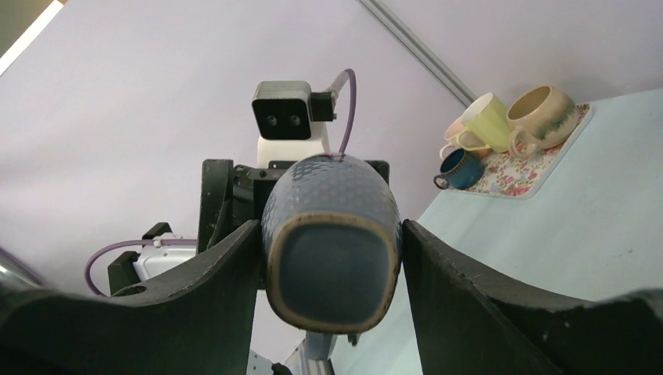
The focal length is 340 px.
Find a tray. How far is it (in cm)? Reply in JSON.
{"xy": [514, 177], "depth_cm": 63.0}
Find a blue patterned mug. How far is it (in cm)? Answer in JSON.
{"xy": [330, 216], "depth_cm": 11.8}
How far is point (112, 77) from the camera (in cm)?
75.7
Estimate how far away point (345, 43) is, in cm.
84.1
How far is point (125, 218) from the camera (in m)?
0.790
